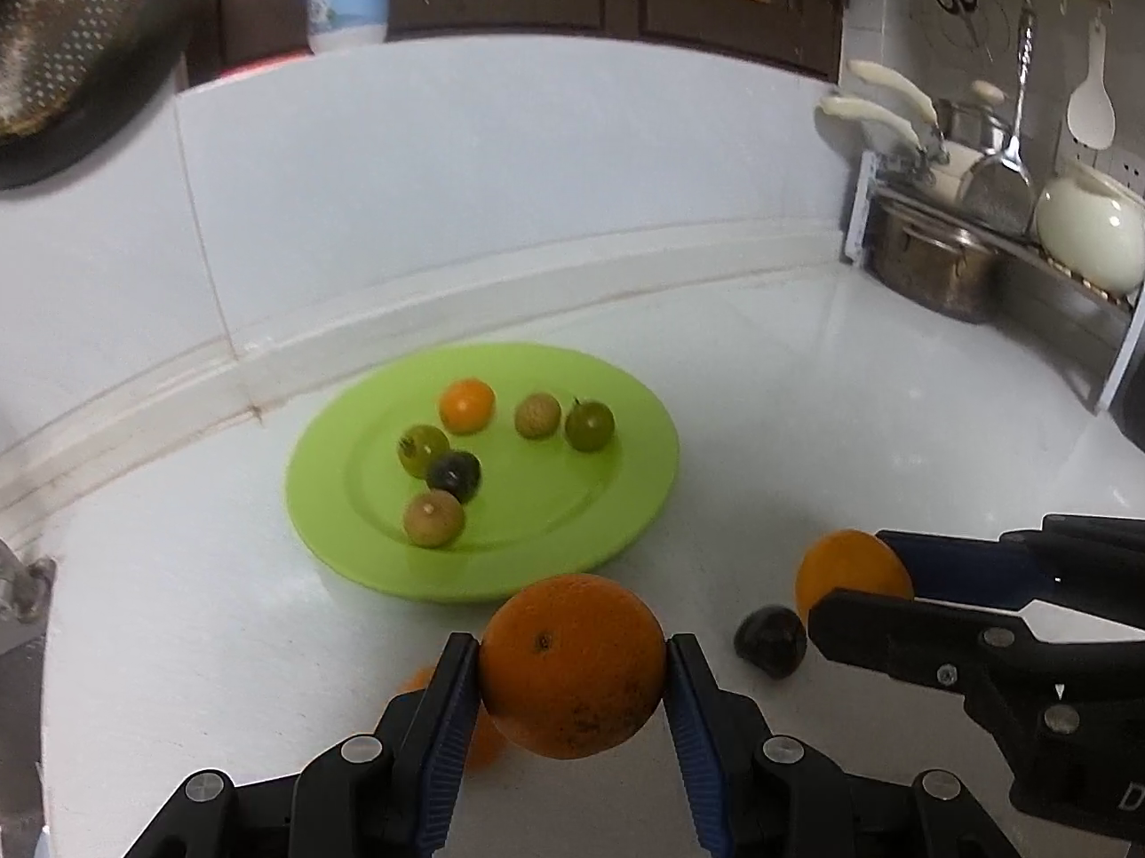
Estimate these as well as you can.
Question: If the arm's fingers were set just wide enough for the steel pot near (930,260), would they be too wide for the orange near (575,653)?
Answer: Yes.

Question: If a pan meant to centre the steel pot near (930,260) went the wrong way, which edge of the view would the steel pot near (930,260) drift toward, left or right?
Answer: Right.

